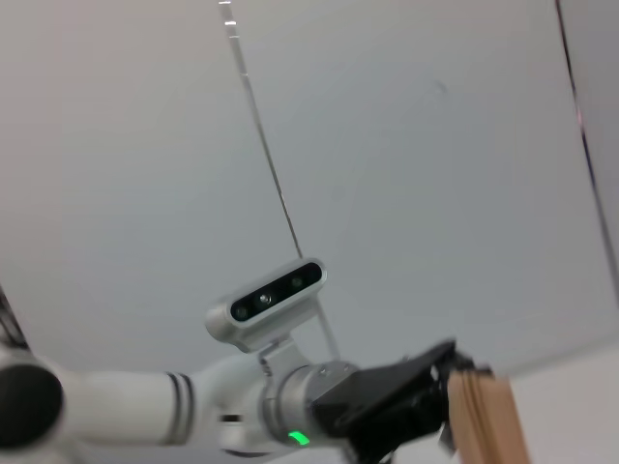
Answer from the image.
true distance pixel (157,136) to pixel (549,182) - 521mm
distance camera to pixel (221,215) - 770mm
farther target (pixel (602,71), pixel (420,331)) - pixel (420,331)
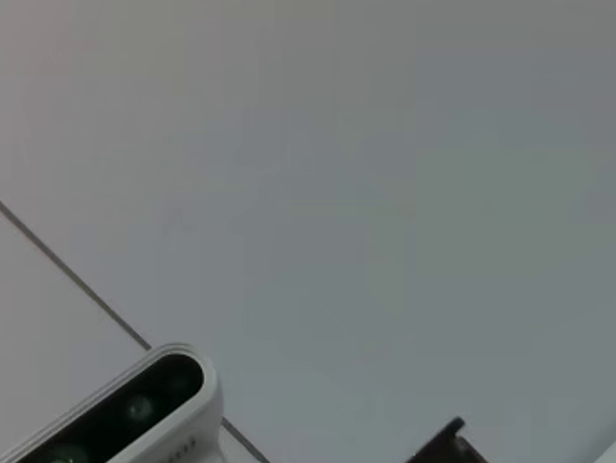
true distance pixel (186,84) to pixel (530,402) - 317mm
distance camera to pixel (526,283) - 746mm
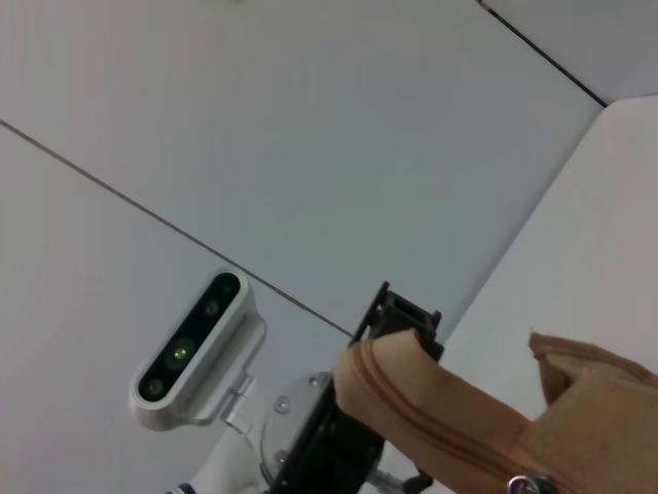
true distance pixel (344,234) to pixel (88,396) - 343mm
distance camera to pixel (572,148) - 776mm
